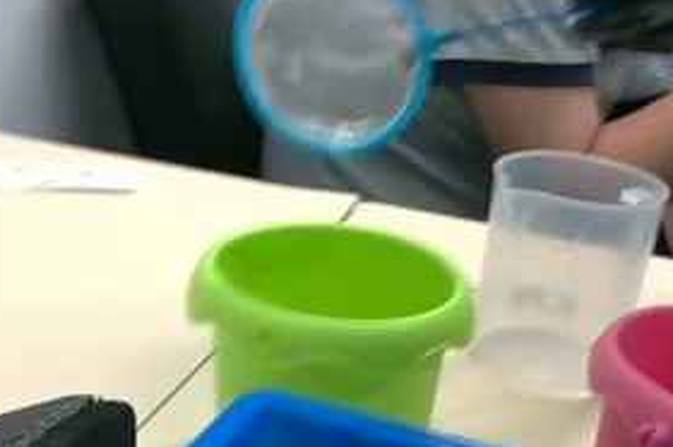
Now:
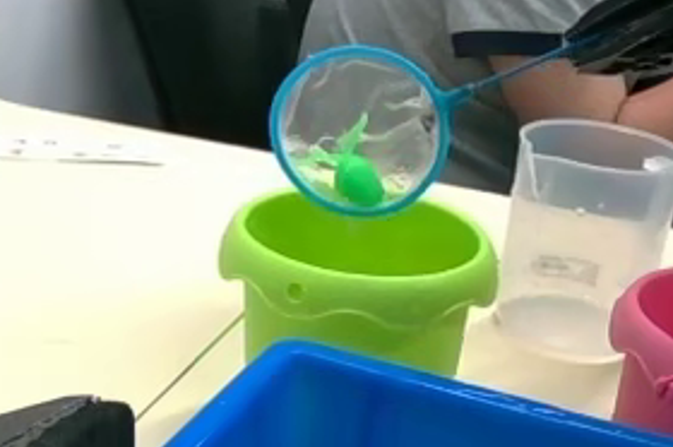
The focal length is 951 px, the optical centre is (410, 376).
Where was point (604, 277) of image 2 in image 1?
[582, 310]
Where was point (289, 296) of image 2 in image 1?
[259, 343]
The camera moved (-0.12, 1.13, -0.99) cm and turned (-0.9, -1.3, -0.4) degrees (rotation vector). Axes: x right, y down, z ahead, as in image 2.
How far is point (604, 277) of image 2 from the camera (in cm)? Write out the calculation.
Same point in image 1: (582, 310)
Lens distortion: small
Without the rotation = (582, 310) rotated by (0.9, 1.3, 0.4) degrees = (605, 296)
Disparity in y = 296 - 277 = 19 px
Pixels from centre = 296 - 376 = -80 px
Depth = (focal length · move down - pixels from centre · move ahead) / disparity = (951 · 1.13 - (-80) · (-0.99)) / 19 = (1074.63 - 79.2) / 19 = 995.43 / 19 = 52.4 cm
